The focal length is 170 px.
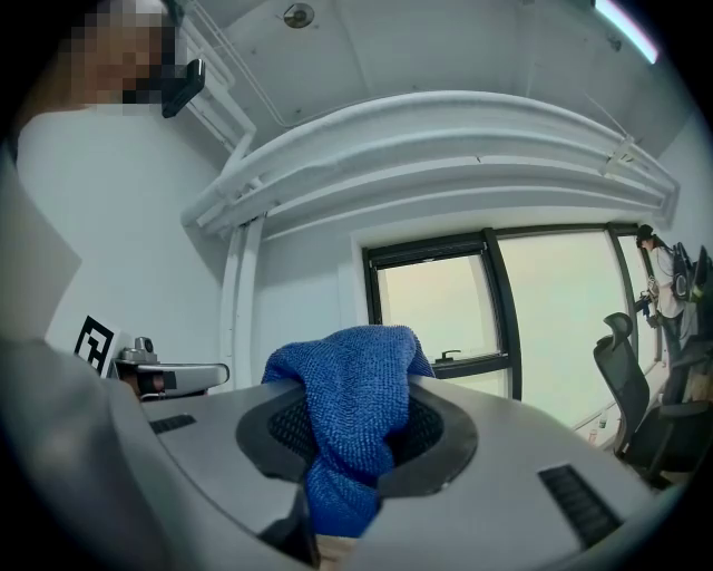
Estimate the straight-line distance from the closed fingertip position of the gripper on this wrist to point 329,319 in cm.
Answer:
84.0

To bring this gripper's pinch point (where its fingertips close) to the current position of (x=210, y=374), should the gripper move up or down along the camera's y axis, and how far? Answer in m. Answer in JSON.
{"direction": "down", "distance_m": 0.050}

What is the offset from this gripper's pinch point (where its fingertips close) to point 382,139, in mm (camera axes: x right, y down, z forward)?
(131, -760, 551)

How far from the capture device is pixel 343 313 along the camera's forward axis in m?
0.893

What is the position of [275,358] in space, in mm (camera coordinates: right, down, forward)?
(-49, 44, 92)

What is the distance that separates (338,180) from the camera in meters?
0.803

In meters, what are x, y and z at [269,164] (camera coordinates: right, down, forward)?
(-0.431, -0.597, 0.664)

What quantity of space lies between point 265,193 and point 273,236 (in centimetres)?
42.3

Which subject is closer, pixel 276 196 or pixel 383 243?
pixel 276 196

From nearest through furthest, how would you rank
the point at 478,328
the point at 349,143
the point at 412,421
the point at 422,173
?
1. the point at 412,421
2. the point at 349,143
3. the point at 422,173
4. the point at 478,328

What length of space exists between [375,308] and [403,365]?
3.503 ft

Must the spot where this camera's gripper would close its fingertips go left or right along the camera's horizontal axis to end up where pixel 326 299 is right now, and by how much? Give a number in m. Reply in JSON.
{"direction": "left", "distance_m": 0.165}

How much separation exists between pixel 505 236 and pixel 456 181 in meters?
0.595

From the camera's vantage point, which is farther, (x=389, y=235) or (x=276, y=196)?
(x=389, y=235)

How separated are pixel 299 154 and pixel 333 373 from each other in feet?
2.960

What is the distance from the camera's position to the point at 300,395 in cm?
7.2

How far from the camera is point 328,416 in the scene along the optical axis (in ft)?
0.219

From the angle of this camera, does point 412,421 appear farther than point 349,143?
No

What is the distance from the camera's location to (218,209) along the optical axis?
0.944 metres

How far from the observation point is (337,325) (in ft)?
2.955

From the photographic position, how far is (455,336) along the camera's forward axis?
1023 mm

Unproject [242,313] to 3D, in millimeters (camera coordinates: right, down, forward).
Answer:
(-678, 164, 878)

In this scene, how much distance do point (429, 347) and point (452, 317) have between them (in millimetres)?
262

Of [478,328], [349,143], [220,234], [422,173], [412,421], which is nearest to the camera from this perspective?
[412,421]

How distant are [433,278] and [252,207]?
1309 mm

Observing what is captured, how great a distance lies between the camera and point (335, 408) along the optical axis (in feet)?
0.223

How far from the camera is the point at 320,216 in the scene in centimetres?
111.3
